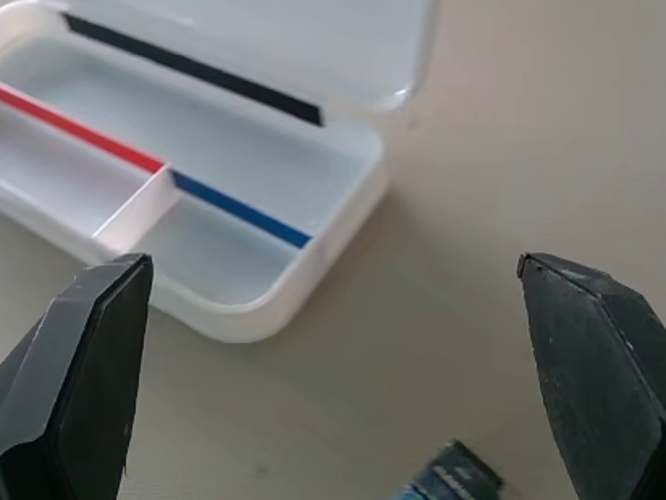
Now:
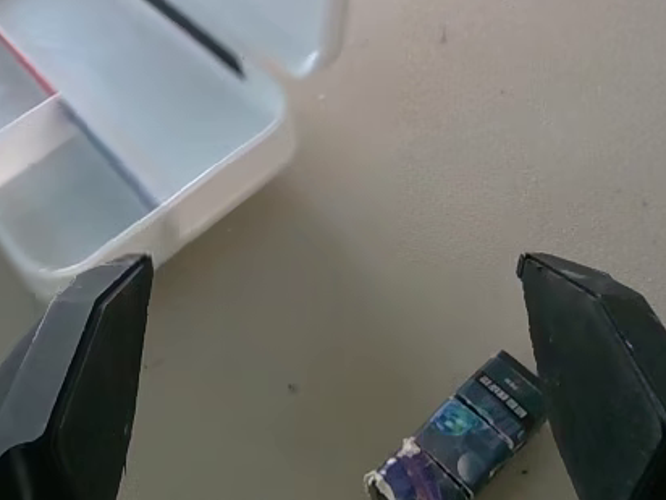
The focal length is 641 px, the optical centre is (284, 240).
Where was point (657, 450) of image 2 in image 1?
on the gripper
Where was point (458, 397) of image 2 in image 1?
[413, 486]
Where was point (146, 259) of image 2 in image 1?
on the gripper
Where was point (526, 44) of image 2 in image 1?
[488, 134]
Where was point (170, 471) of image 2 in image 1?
out of view
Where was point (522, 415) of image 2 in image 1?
out of view
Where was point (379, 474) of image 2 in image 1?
out of view
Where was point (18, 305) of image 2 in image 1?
hidden
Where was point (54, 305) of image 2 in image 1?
on the gripper
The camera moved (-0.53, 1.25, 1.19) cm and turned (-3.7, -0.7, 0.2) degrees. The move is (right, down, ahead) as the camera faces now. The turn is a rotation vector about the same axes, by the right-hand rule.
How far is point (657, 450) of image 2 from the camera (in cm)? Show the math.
In image 1: it moves with the camera, so can't triangulate
Depth ≈ 7.6 cm
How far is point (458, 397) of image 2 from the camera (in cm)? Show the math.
In image 1: (413, 486)
Lens distortion: small
Without the rotation = (413, 486) rotated by (3.7, 0.7, -0.2) degrees = (419, 440)
Disparity in y = 440 - 397 = 43 px
Pixels from centre = 440 - 240 = 200 px
Depth = (focal length × move down - pixels from centre × move ahead) / disparity = (641 × 1.25 - 200 × 1.19) / 43 = (801.25 - 238) / 43 = 563.25 / 43 = 13.1 cm
